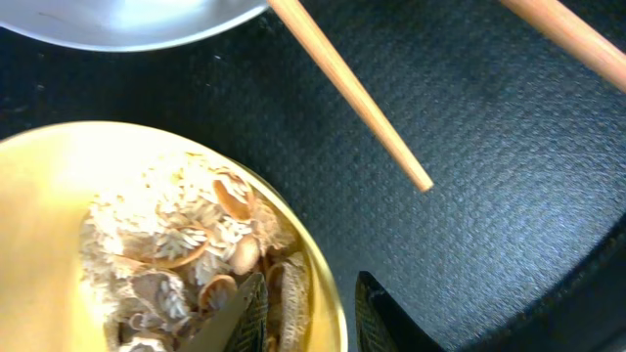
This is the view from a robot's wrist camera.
Vertical gripper aim correction toward the yellow bowl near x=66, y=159 (wrist cam):
up
gripper advance to level with the yellow bowl:
2cm
the yellow bowl horizontal offset from tool tip:
8cm to the left
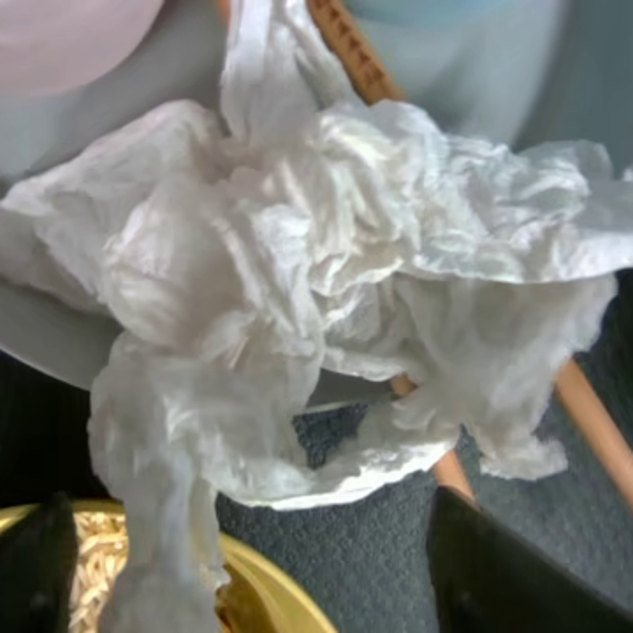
Vertical gripper aim correction toward the plate near x=554, y=71 (wrist cam):
up
gripper advance to level with the plate near x=554, y=71:
8cm
the plate near x=554, y=71 horizontal offset from tool tip:
8cm to the right
